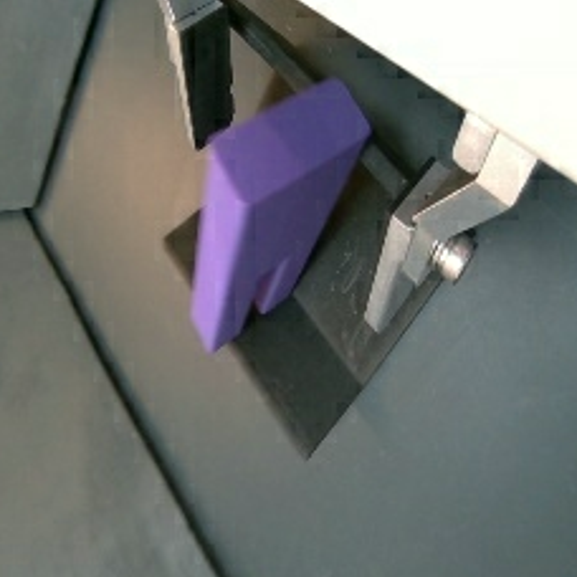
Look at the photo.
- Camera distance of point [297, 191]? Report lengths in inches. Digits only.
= 4.9
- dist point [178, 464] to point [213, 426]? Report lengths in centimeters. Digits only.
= 4.4
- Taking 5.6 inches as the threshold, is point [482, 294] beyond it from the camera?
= Yes.
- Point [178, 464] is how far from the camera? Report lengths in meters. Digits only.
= 0.283
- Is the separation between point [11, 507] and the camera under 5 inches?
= No.
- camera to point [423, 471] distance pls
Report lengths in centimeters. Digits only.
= 20.1
